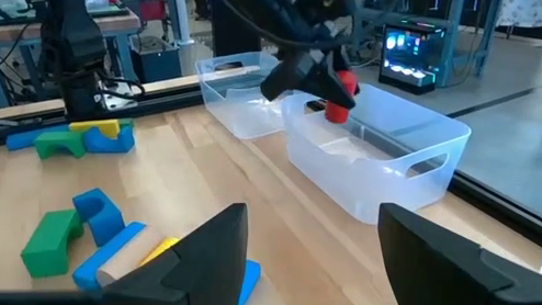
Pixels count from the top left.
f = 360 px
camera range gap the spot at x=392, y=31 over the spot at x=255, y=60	2689 millimeters
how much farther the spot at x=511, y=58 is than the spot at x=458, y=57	618 millimeters
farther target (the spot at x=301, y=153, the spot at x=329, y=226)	the spot at x=301, y=153
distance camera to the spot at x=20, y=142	547 millimeters
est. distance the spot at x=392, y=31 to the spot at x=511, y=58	1810 millimeters
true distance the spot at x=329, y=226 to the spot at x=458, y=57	3762 millimeters
